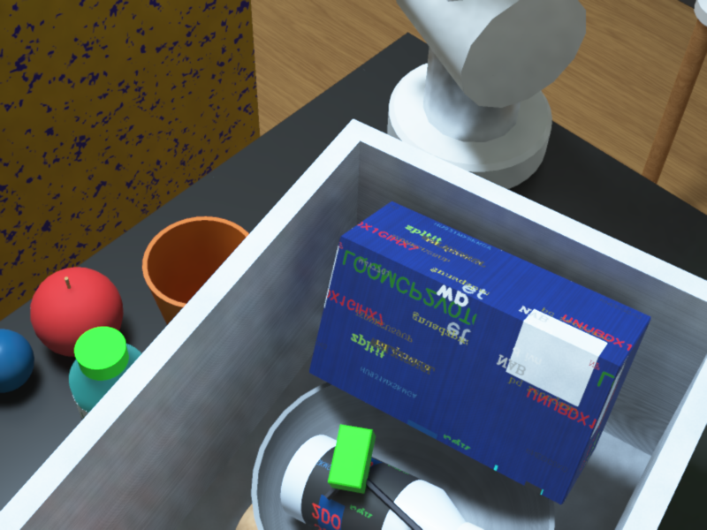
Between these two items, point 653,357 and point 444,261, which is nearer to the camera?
point 444,261

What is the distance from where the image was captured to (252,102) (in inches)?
48.62

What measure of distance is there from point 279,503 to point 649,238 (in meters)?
0.378

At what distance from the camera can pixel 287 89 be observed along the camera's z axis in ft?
6.387

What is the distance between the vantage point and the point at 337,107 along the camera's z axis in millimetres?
887

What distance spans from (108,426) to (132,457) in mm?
45

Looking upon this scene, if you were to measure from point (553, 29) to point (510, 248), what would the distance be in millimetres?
193

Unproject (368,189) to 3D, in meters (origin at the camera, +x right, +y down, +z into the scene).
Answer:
(0.009, -0.048, 0.657)

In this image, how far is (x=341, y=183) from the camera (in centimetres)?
63.3

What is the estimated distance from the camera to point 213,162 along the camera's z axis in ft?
4.084

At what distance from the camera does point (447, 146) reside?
81.4 centimetres

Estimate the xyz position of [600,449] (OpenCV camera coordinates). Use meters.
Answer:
(0.165, 0.123, 0.691)

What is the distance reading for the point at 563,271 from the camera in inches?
23.93

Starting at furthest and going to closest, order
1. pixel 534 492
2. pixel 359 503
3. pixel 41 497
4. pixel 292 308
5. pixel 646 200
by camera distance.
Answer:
pixel 646 200 > pixel 292 308 > pixel 534 492 > pixel 359 503 > pixel 41 497

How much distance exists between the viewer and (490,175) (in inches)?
31.81

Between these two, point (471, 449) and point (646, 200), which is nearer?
point (471, 449)

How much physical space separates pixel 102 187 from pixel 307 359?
0.479m
